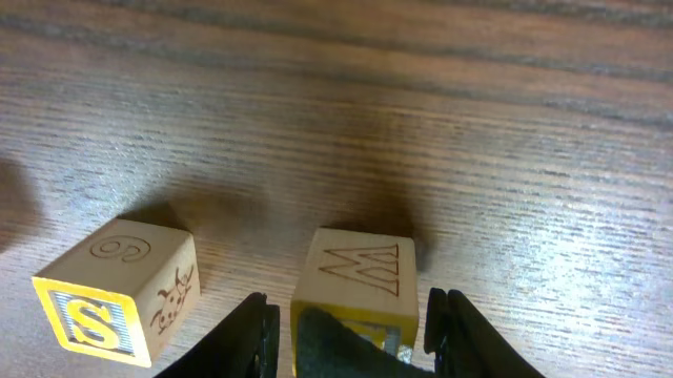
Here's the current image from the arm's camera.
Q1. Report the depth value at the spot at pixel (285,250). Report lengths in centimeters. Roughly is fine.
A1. 11 cm

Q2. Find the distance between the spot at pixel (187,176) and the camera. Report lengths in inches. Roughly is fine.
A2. 4 in

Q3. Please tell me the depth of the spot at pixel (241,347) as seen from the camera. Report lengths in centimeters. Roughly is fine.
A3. 7 cm

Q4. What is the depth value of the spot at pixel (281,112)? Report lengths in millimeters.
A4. 92 mm

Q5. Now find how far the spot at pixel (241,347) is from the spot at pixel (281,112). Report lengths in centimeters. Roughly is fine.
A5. 6 cm

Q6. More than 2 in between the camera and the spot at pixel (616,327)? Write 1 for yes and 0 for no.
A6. 1

